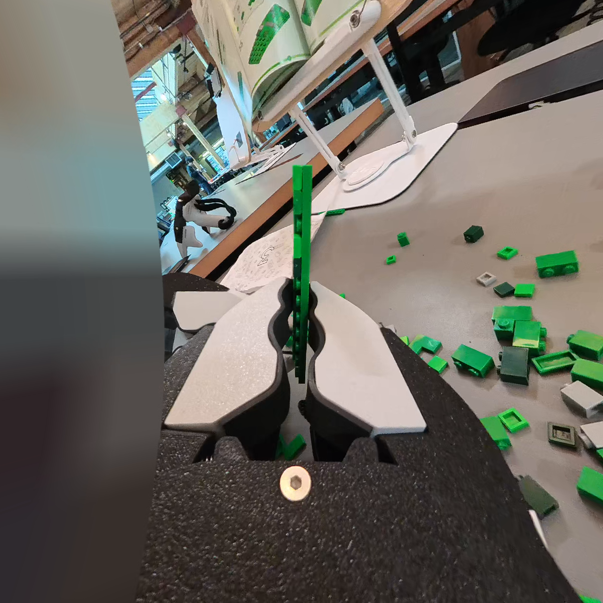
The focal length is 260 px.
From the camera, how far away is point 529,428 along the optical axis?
0.11m

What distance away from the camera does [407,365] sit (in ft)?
0.26

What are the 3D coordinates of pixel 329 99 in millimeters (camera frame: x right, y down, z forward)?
(237, -1729, 2238)

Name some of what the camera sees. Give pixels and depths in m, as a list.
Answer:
- grey table (425, 261): 0.219 m
- instruction booklet (273, 42): 0.297 m
- panel (302, 227): 0.100 m
- white stand (391, 160): 0.394 m

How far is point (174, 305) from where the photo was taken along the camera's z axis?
0.575 ft

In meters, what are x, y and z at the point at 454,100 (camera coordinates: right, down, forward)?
(0.246, -0.324, 0.425)

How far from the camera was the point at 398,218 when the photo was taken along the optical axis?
0.949 feet

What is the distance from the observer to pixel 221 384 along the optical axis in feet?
0.24

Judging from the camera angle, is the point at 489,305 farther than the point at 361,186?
No

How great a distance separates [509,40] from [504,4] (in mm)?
350

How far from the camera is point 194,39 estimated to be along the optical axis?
4.79 m

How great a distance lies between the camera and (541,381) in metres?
0.12

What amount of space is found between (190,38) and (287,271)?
681.3cm

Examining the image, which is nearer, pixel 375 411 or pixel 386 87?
pixel 375 411

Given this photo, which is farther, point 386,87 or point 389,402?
point 386,87

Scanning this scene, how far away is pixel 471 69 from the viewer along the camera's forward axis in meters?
2.10

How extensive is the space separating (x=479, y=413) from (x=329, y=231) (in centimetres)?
29.5

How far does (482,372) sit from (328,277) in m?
0.18
